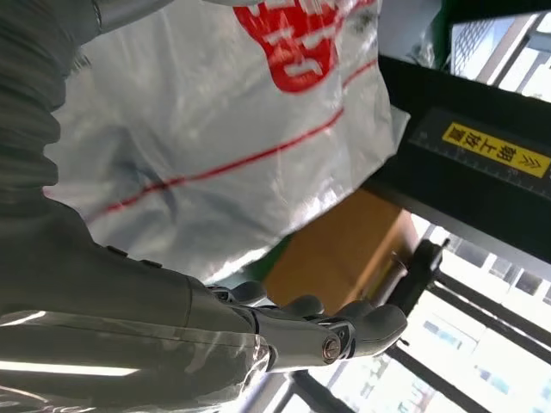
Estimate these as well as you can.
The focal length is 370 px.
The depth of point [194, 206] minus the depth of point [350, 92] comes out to -6.6 centimetres.
